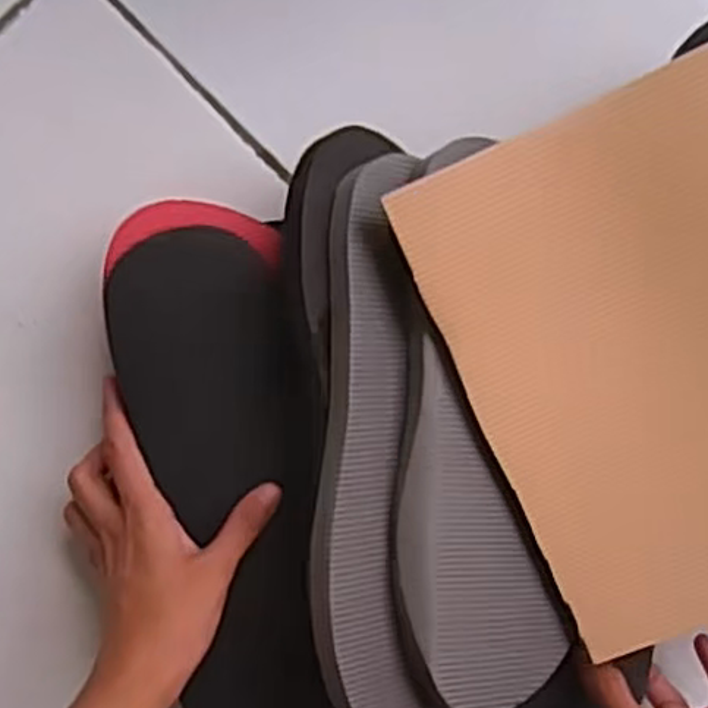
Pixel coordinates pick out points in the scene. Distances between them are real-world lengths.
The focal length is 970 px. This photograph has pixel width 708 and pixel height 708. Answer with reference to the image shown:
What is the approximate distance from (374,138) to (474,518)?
7.39 inches

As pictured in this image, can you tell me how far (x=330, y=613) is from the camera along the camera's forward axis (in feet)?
1.325

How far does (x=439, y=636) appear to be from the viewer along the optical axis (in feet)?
1.358

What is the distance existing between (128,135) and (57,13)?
65 mm

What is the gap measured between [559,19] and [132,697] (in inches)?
15.62

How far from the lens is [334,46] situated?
1.728 feet

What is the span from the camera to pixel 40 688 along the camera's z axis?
51.0cm

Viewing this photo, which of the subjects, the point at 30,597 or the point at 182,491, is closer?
the point at 182,491

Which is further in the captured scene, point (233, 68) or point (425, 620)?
point (233, 68)

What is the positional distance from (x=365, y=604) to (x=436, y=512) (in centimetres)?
5.1

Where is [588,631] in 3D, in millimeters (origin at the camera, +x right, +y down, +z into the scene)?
(109, 129, 439)

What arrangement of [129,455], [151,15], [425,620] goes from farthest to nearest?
[151,15], [129,455], [425,620]

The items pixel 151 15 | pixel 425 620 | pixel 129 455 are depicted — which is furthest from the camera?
pixel 151 15

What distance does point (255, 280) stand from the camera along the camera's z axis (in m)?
0.463

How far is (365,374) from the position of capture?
1.403ft

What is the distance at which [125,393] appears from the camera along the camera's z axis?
1.518ft

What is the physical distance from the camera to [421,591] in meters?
0.417

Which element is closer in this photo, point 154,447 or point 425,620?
point 425,620

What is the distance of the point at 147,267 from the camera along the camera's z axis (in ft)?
1.517

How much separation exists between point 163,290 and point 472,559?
0.191 m

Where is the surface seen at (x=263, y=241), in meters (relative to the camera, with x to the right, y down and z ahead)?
(-0.043, -0.053, 0.465)

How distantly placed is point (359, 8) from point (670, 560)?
1.064 feet

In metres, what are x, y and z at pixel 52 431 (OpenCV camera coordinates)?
(-0.158, 0.041, 0.513)
